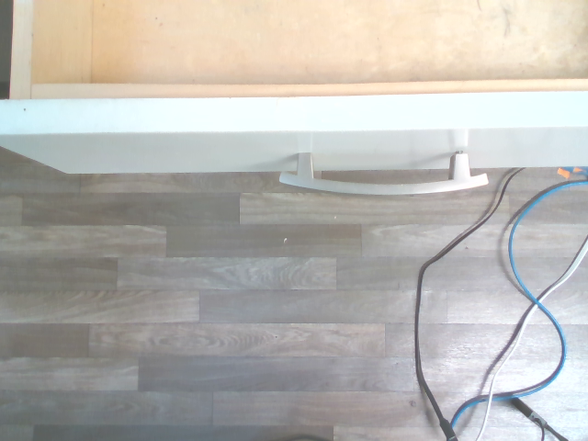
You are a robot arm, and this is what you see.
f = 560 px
Along the camera's viewing axis, point <563, 177> is 44.8 inches out.
Along the camera's viewing axis, point <189, 200> is 45.2 inches out.
The distance from the camera to point <285, 268> is 44.6 inches.
Measured from the camera, point <181, 265> is 44.8 inches away.
Relative to the camera, point <18, 346> sits at a depth of 44.9 inches.
The camera sees point <546, 207> at a depth of 44.6 inches.
